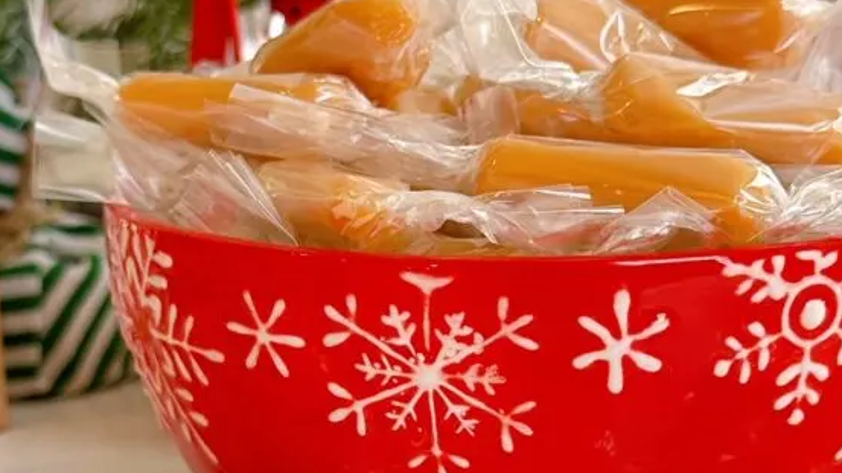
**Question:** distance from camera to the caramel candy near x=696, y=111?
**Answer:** ~0.294 meters

